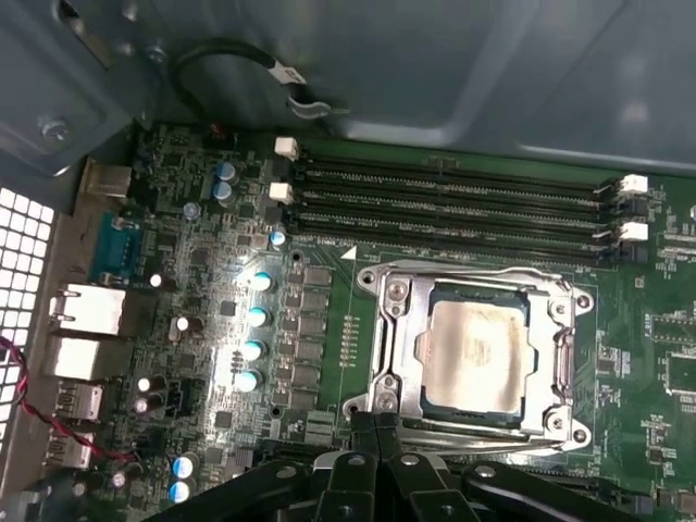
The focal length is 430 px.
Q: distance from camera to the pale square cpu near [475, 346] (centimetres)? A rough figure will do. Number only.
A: 18
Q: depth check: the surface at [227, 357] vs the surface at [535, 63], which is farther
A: surface at [227, 357]
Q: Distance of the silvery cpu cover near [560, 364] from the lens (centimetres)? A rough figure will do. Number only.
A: 18
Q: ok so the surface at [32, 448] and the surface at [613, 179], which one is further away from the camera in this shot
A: surface at [613, 179]
